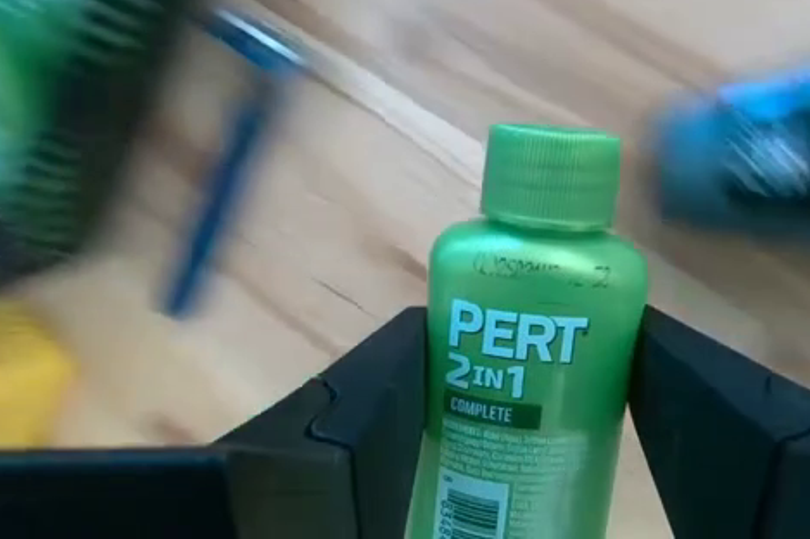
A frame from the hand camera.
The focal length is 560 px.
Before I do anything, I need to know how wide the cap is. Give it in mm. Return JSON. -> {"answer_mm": 21}
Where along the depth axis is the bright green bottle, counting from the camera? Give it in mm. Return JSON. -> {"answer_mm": 84}
